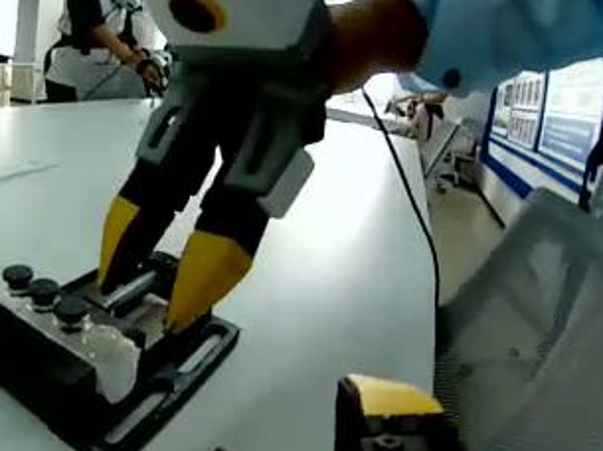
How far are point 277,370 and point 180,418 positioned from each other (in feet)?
0.266

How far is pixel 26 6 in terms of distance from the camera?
13.975ft

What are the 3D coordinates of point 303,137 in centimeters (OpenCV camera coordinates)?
(0.2, -4.1, 19.4)

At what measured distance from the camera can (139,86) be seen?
1564mm

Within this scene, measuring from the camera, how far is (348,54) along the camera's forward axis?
21.6cm

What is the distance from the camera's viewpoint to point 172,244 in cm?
42.0

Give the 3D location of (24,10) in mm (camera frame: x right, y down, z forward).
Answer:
(-3658, -3056, 4274)

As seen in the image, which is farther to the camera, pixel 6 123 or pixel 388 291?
pixel 6 123

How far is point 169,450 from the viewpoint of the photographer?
19.1cm

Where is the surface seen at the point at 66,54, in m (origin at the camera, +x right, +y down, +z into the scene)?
(-0.887, -0.681, 1.336)

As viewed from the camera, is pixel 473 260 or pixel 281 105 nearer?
pixel 281 105

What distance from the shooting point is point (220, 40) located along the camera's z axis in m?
0.172

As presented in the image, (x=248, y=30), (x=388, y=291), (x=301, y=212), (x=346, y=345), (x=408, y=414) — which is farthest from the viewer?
(x=301, y=212)

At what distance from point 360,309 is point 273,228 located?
18.3 centimetres

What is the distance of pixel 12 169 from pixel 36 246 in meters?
0.271

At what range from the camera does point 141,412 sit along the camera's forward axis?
8.05 inches

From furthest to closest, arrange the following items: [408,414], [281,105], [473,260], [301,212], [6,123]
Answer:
[473,260], [6,123], [301,212], [281,105], [408,414]

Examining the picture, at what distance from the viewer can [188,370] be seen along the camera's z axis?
245 mm

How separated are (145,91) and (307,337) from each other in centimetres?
157.8

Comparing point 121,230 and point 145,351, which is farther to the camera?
point 145,351

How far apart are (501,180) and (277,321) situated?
4472mm

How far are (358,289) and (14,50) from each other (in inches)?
243.45

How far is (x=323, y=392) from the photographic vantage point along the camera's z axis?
0.267 m
